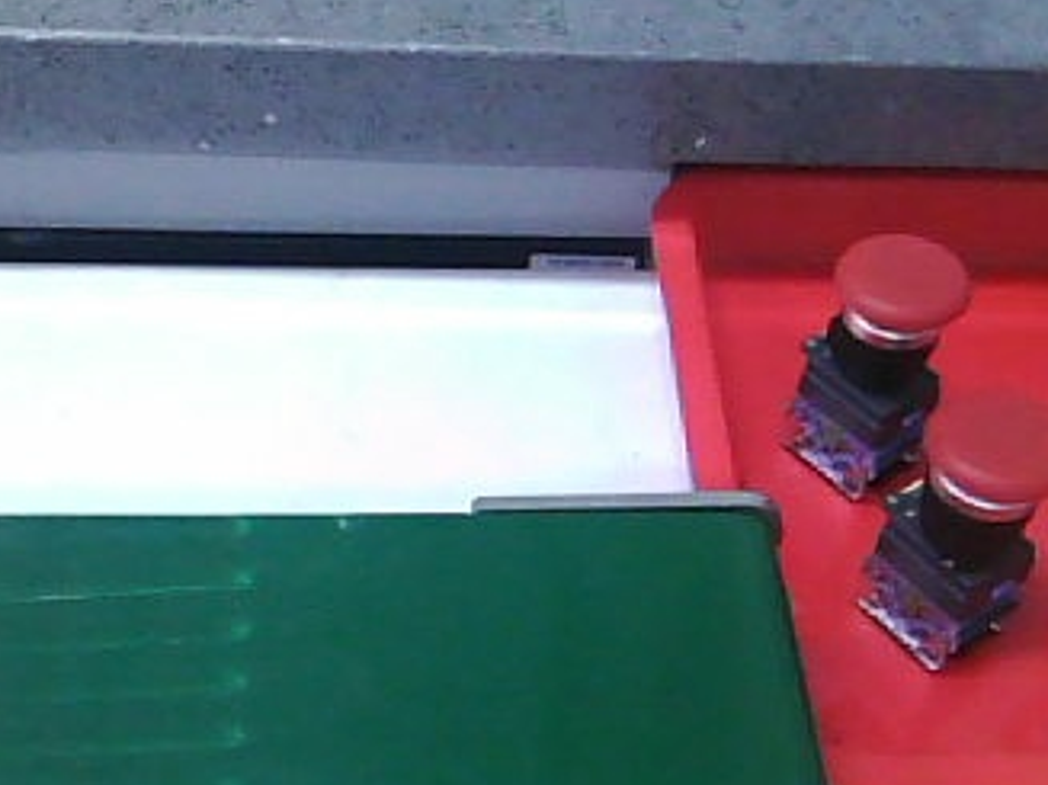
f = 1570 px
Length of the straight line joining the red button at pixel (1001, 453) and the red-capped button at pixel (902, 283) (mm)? 66 mm
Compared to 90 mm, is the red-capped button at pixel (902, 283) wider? No
